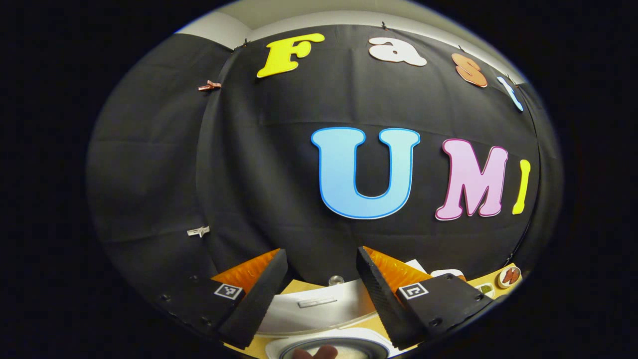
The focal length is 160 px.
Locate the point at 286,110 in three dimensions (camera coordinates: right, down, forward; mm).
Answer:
(-115, -281, 491)

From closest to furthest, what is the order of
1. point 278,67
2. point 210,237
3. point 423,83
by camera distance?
1. point 423,83
2. point 278,67
3. point 210,237

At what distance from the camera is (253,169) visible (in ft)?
1.747

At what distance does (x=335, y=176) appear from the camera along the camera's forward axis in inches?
18.94

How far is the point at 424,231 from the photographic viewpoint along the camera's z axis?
425 millimetres

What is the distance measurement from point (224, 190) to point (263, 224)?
9.08 inches

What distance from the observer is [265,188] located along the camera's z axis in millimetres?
530

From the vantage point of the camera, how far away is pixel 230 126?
21.16 inches

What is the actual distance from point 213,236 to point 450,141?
104.2cm

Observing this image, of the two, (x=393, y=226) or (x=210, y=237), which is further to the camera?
(x=210, y=237)

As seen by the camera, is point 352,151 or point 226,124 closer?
point 352,151

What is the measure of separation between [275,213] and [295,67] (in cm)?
64.1

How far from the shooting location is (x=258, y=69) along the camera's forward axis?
491 mm

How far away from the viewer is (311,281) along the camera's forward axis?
53.2cm

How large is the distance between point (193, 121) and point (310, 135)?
1.794 ft

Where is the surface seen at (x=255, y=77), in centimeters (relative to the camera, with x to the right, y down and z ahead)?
(-27.2, -50.9, 49.9)

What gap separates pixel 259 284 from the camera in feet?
0.262

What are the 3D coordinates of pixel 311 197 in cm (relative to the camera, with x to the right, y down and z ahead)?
(-2.5, 5.4, 50.2)

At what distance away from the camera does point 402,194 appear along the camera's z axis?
0.440 meters

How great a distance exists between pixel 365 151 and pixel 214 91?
0.764 m

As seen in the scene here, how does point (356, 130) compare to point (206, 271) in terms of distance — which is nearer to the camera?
point (356, 130)

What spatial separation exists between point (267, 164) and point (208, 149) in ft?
1.031

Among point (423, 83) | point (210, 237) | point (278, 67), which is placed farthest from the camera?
point (210, 237)
